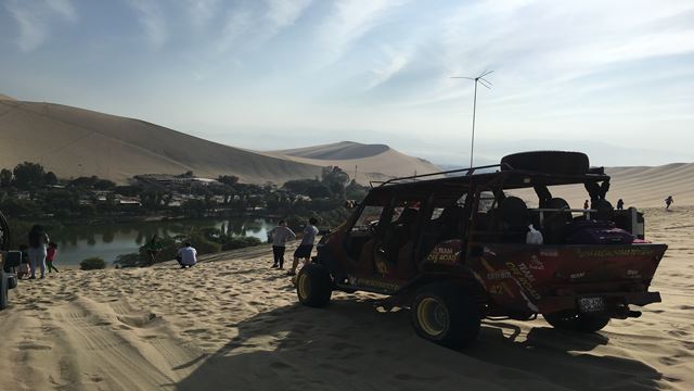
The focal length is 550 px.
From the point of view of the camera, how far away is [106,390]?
4742 mm

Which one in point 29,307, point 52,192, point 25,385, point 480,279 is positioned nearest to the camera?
point 25,385

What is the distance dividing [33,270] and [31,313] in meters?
6.05

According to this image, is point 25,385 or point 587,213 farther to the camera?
point 587,213

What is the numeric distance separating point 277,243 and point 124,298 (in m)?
5.70

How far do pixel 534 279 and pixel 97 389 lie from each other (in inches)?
162

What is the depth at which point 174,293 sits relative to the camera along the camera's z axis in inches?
391

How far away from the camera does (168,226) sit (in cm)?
7488

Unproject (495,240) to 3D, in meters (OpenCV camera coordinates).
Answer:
(1.65, 0.50, 6.11)

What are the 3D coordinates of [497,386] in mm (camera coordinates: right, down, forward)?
(1302, 1650, 4766)

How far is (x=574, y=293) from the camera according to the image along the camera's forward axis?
17.8 feet

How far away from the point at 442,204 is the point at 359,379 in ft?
11.7

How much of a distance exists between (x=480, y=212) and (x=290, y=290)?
4920 millimetres

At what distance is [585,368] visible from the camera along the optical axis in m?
5.27

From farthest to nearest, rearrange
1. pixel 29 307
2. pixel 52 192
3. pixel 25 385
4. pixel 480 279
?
1. pixel 52 192
2. pixel 29 307
3. pixel 480 279
4. pixel 25 385

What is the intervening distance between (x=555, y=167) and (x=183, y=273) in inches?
399

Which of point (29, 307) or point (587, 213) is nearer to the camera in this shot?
point (587, 213)

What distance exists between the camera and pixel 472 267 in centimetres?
578

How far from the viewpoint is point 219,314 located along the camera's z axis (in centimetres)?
797

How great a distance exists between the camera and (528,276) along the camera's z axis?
5355 millimetres

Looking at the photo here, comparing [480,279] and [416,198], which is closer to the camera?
[480,279]

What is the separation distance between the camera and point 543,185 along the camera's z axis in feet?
22.7

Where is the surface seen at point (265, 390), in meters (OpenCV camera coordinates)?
(-0.71, 1.68, 4.74)
